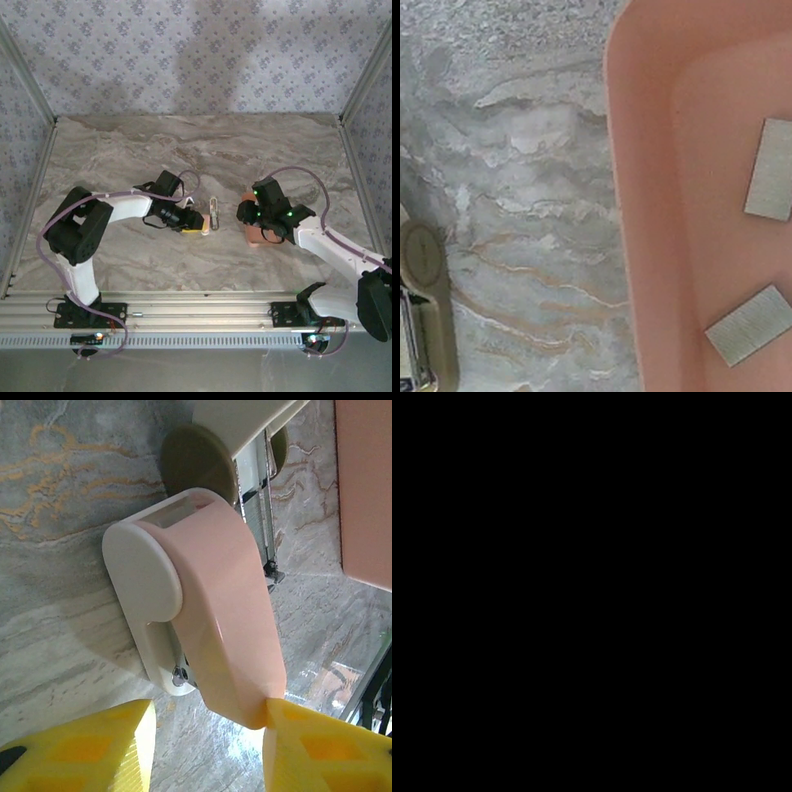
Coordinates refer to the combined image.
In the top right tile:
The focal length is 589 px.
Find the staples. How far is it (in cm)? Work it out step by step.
Position in the image: (777, 170)
Opposite edges: (766, 216), (789, 121)
Size in the image = sqrt((789 - 766)**2 + (216 - 121)**2) = 98 px
Physical size ~ 2.7 cm
Depth = focal length * physical size / size in the image = 589 * 2.7 / 98 = 16.2 cm
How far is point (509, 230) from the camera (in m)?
0.199
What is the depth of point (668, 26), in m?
0.153
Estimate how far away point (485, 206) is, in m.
0.203
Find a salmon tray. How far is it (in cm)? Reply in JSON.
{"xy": [646, 159], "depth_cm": 15.1}
